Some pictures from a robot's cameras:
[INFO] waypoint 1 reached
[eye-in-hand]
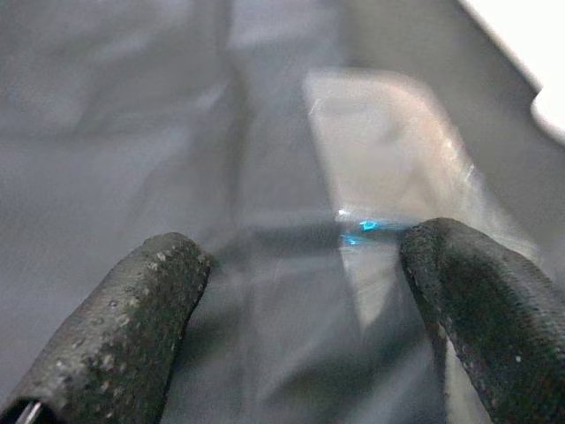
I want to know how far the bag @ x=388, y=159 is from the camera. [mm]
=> 137 mm
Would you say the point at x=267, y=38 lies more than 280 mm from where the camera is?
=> nope
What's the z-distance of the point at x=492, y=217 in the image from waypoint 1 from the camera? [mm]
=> 130 mm
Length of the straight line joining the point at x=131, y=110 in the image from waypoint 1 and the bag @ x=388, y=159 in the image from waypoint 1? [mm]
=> 99 mm
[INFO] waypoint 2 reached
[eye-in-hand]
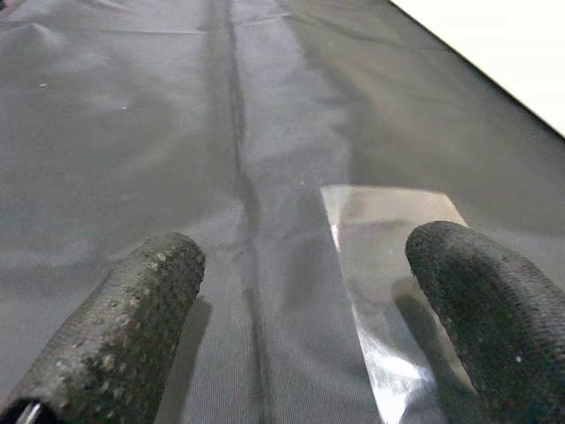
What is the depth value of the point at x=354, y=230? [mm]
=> 144 mm
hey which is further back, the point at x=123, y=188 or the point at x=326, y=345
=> the point at x=123, y=188
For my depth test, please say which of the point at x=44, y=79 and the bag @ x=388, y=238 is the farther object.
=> the point at x=44, y=79
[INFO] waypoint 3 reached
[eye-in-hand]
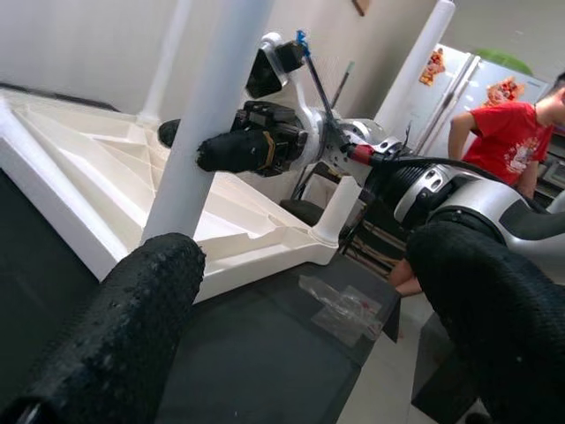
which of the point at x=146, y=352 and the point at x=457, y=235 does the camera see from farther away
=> the point at x=457, y=235
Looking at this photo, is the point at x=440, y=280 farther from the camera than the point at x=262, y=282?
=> nope
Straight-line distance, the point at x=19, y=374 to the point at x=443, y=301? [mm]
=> 252 mm
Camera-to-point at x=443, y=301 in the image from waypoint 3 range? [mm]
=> 85 mm
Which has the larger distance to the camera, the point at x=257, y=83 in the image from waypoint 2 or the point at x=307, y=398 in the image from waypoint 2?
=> the point at x=257, y=83 in the image from waypoint 2
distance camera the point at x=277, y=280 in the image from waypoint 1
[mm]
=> 102 mm
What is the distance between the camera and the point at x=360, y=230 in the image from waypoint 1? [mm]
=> 113 mm
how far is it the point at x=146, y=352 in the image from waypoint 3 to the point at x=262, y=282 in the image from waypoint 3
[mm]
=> 411 mm
